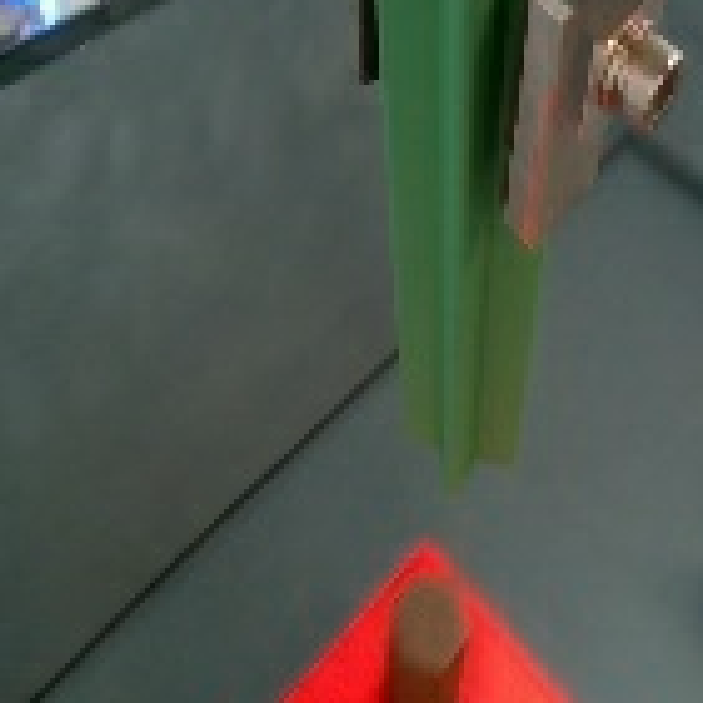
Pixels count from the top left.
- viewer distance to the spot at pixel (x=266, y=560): 446 mm.
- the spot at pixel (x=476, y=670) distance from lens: 360 mm.
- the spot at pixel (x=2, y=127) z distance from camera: 397 mm.
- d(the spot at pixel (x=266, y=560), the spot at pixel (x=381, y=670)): 106 mm.
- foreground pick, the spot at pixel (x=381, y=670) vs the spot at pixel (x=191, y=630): The spot at pixel (x=381, y=670).
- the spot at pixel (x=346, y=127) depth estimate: 494 mm.
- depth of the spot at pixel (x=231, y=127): 457 mm.
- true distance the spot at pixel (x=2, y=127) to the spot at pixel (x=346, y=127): 198 mm.
